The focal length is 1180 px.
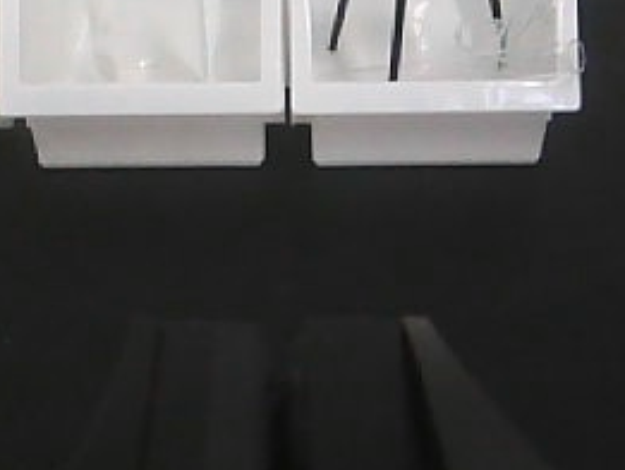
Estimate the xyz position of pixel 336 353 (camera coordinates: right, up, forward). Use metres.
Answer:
(0.002, -0.011, 0.111)

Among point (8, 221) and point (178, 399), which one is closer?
point (178, 399)

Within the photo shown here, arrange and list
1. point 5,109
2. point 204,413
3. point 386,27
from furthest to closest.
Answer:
1. point 386,27
2. point 5,109
3. point 204,413

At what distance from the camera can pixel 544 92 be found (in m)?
0.620

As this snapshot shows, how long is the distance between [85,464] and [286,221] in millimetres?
540

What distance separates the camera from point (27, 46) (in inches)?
24.56

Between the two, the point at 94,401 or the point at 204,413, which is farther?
the point at 94,401

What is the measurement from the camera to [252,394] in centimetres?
10.3

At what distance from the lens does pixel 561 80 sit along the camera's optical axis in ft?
2.035

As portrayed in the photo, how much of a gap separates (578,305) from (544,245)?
46mm

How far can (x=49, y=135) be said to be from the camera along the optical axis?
650mm

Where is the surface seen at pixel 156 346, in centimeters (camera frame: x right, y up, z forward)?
(-1.4, -1.0, 11.0)

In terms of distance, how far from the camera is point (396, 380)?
0.107m

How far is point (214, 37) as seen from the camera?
29.68 inches

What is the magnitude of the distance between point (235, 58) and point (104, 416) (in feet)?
2.011

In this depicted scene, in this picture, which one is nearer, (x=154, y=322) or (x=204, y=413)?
(x=204, y=413)

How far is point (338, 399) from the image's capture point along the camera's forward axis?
104 millimetres

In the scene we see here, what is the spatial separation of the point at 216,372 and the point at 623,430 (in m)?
0.452

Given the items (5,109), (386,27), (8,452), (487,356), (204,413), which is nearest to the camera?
(204,413)

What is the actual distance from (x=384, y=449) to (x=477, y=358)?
467 millimetres

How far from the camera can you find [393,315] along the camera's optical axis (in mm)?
582

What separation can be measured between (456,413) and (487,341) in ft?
1.549

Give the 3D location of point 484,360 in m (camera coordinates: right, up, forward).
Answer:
(0.079, -0.057, 0.558)
